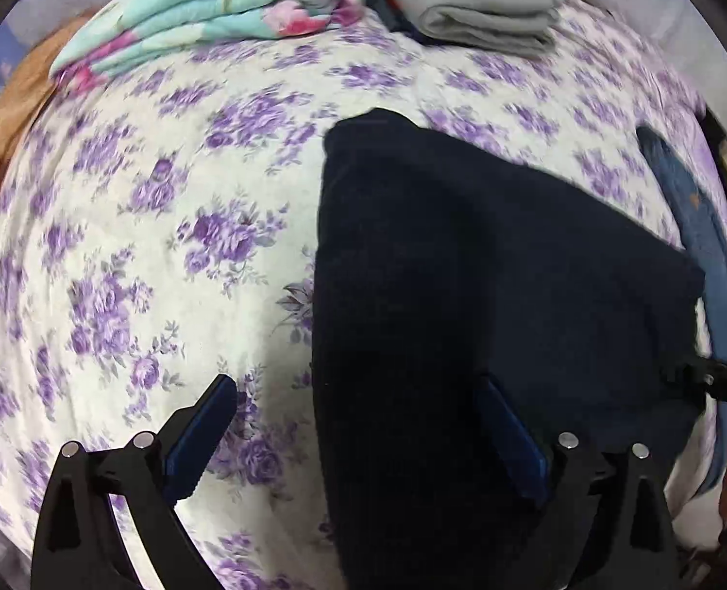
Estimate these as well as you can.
1. Let me know whether the spot at pixel [249, 302] is farther from the camera than 200 mm.
No.
2. Give me the depth of the spot at pixel [211, 152].
166 mm.
3. Depth estimate for the spot at pixel [525, 328], please.
118 mm.
4. How far is it from the spot at pixel [211, 152] over to the spot at pixel [415, 471]?
212 mm.
5. Could you estimate how far the spot at pixel [416, 411] is from the camera?
94 mm.
6. Is it the spot at pixel [298, 175] or the spot at pixel [384, 284] that's closer to the camera?
The spot at pixel [384, 284].
